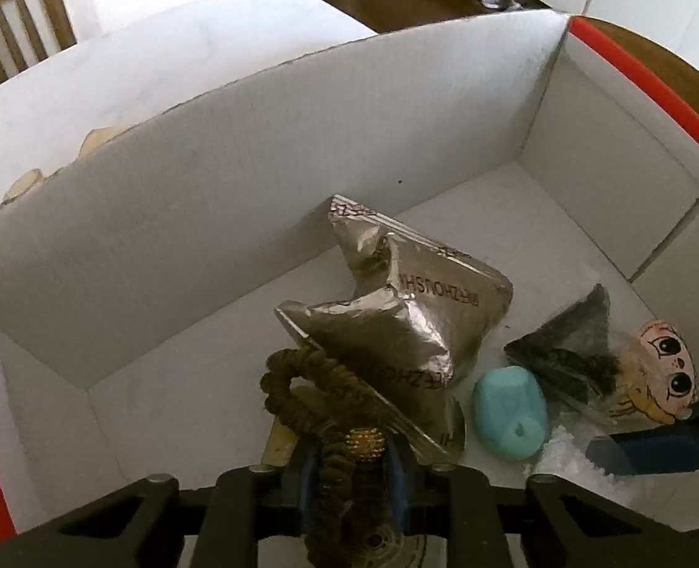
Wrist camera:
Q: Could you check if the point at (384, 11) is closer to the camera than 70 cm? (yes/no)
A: no
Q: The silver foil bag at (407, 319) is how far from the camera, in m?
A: 0.167 m
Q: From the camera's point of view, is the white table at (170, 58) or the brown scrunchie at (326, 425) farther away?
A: the white table
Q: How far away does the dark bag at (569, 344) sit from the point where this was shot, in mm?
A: 181 mm
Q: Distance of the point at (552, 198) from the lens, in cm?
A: 26.1 cm
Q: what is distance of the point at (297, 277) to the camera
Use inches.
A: 8.9 in
